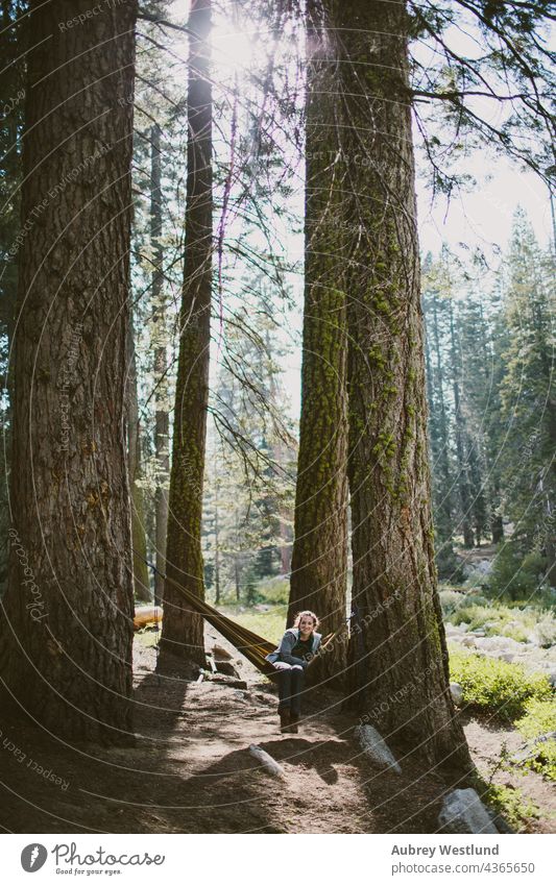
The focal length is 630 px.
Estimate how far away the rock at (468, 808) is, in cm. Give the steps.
Opposite edges: (438, 818), (493, 818)
Real size: about 26.5 cm
Size in the image = 493 - 438 = 55 px
Distance from the camera = focal length * real size / size in the image = 630 * 26.5 / 55 = 303.5 cm
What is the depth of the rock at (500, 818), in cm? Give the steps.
Opposite edges: (487, 806), (513, 833)
Real size: about 19.3 cm
Size in the image = sqrt((513 - 487)^2 + (833 - 806)^2) = 37 px
Distance from the camera = focal length * real size / size in the image = 630 * 19.3 / 37 = 328.6 cm
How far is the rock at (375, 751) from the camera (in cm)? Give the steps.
Opposite edges: (366, 724), (397, 773)
Real size: about 35.0 cm
Size in the image = sqrt((397 - 366)^2 + (773 - 724)^2) = 58 px
Distance from the camera = focal length * real size / size in the image = 630 * 35.0 / 58 = 380.2 cm
